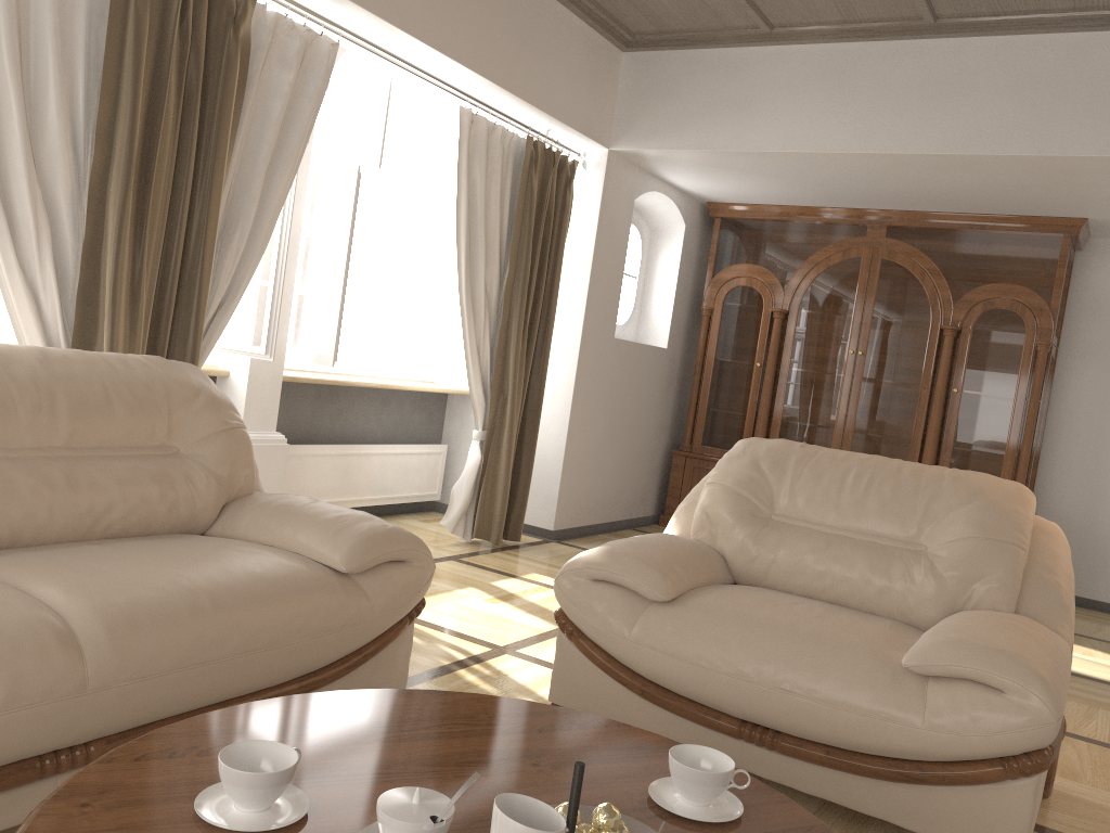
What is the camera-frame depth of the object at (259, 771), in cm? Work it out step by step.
Opposite edges: (218, 756), (300, 756)
Actual size across the line of sight ≈ 11.1 cm
Size in the image = 300 − 218 = 82 px
Focal length ≈ 960 px
Distance from the camera = focal length × actual size ÷ size in the image = 960 × 11.1 ÷ 82 = 130.0 cm
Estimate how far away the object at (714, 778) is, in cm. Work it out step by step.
Opposite edges: (670, 774), (749, 775)
Actual size across the line of sight ≈ 12.3 cm
Size in the image = √((749 − 670)² + (775 − 774)²) = 79 px
Distance from the camera = focal length × actual size ÷ size in the image = 960 × 12.3 ÷ 79 = 149.5 cm
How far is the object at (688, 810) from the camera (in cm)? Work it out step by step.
Opposite edges: (648, 790), (743, 812)
Actual size across the line of sight ≈ 15.4 cm
Size in the image = √((743 − 648)² + (812 − 790)²) = 98 px
Distance from the camera = focal length × actual size ÷ size in the image = 960 × 15.4 ÷ 98 = 150.9 cm
